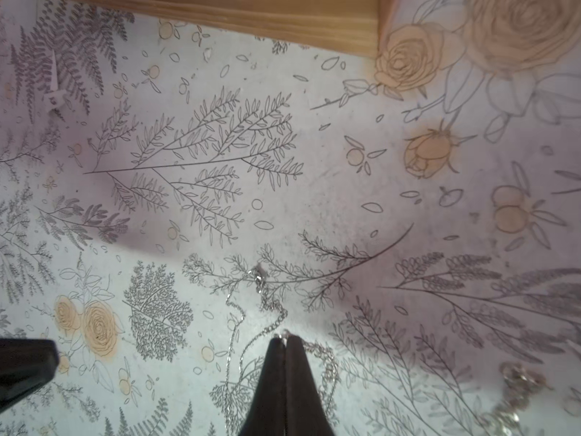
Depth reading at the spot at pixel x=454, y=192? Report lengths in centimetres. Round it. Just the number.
9
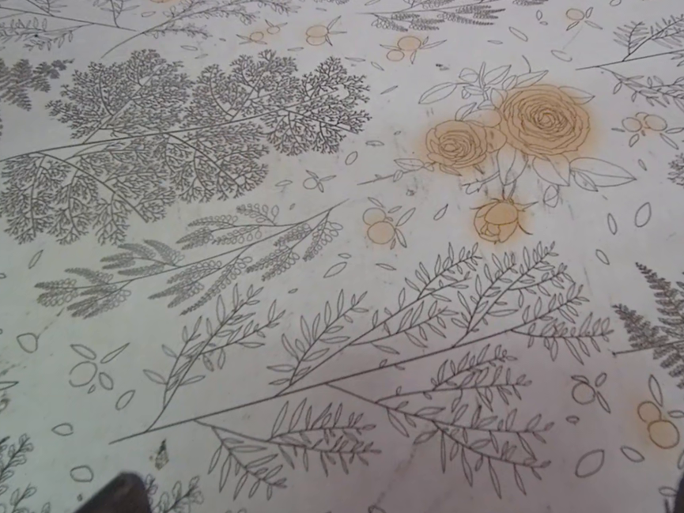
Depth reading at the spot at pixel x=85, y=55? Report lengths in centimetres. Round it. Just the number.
27
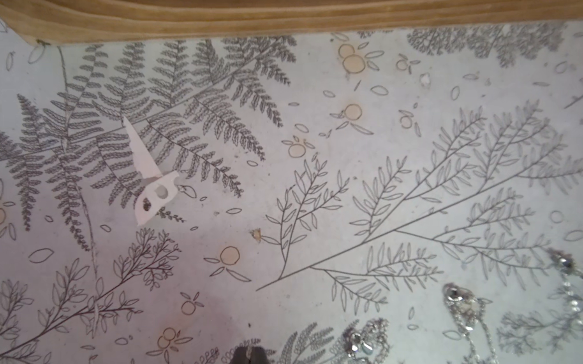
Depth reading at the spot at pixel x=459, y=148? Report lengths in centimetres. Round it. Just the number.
14
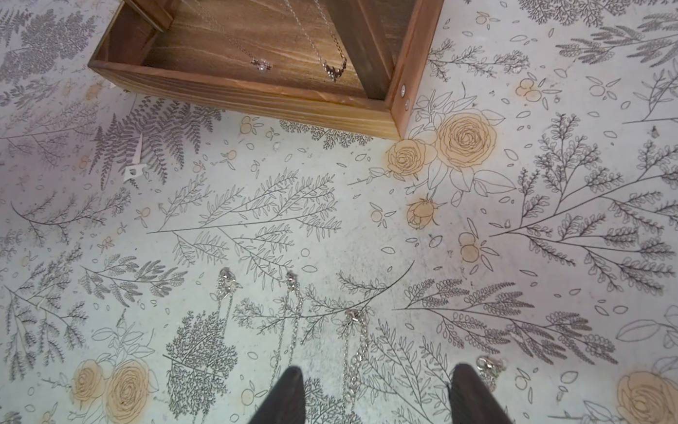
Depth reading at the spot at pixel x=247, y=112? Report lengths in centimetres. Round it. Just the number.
27
